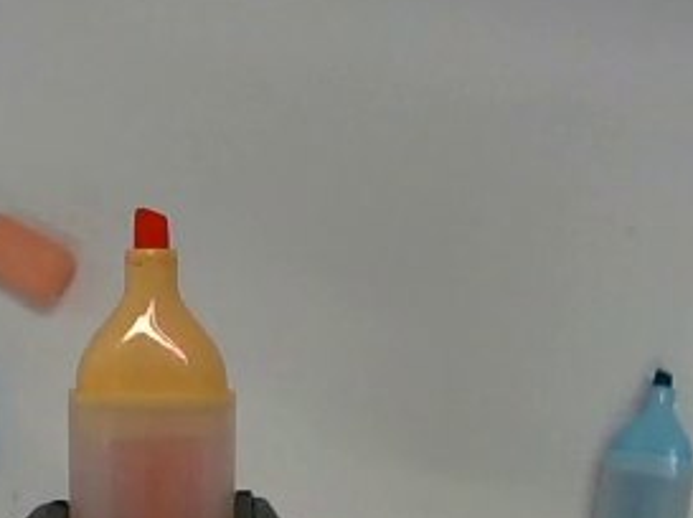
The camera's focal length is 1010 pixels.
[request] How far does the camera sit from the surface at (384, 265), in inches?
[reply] 13.5 in
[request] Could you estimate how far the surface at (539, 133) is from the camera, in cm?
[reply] 34.2 cm
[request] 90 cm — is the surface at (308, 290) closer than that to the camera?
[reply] yes
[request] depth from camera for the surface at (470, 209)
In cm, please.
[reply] 34.0 cm
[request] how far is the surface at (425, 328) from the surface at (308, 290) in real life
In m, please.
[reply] 0.043 m
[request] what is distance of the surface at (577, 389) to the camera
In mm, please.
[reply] 311 mm
